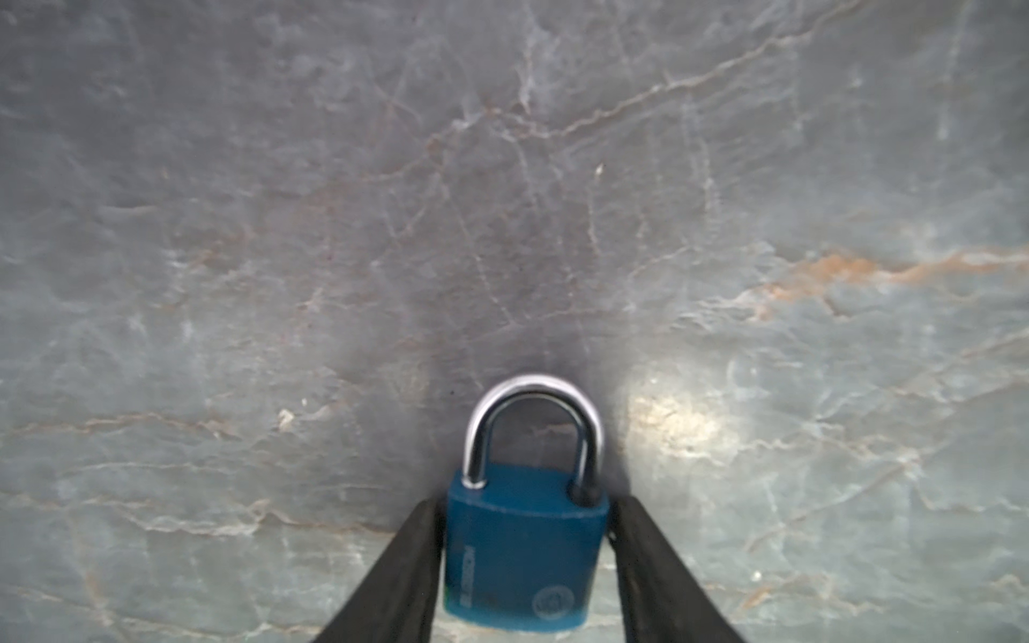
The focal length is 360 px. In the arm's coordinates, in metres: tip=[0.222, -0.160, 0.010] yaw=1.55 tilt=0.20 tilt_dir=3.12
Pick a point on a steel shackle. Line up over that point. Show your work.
Steel shackle: pixel (535, 385)
Going straight down, the gripper lands at: (518, 525)
Offset right in the image: about 0.004 m
Offset up in the image: about 0.037 m
Image right, in the arm's axes = (cos(yaw), sin(yaw)) = (cos(1.55), sin(1.55)) = (0.021, 1.000)
Image up, in the arm's axes = (-sin(yaw), cos(yaw)) = (-1.000, 0.021)
Move = offset right * image right + offset up * image up = 0.004 * (0.021, 1.000) + 0.037 * (-1.000, 0.021) = (-0.037, 0.005) m
Target = tip + move = (0.222, -0.160) + (-0.037, 0.005) = (0.185, -0.155) m
Length of the move = sqrt((-0.037)^2 + 0.005^2) = 0.037 m
Lined up before moving (within 0.02 m)? 0.037 >= 0.02, so no
